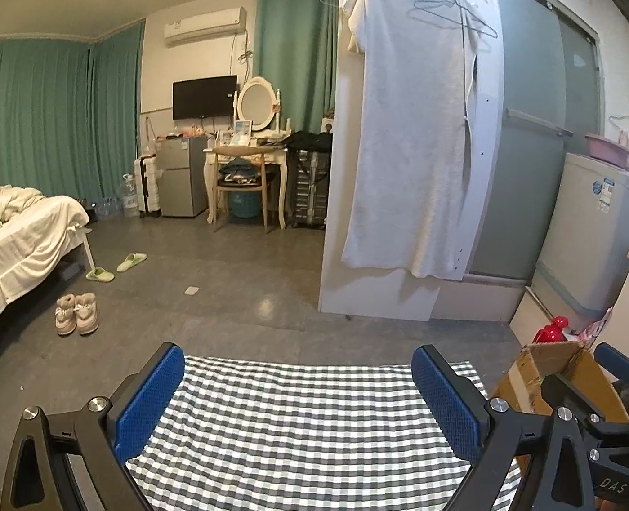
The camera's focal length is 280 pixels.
Depth to the spot at pixel (402, 154), please. I need it in inches. No need to be exact.
40 in

Depth to the spot at pixel (202, 405), please. I need it in inches. No need to be exact.
14 in

Depth to the spot at pixel (338, 324), please. I need it in inches. No need to be exact.
53 in

Depth to the spot at pixel (534, 294), please. I need it in inches. No need to be exact.
46 in

Depth to the spot at pixel (126, 193), please. I need it in inches. No need to be exact.
100 in

Depth to the spot at pixel (166, 449), please. I need it in inches. No need to be exact.
11 in

Guess how far the spot at pixel (184, 387) is from the lens. I need it in inches. No need to be exact.
15 in

In the actual world, the spot at pixel (338, 324) is how far from the spot at pixel (184, 387), in inches? No need to be exact.
41 in

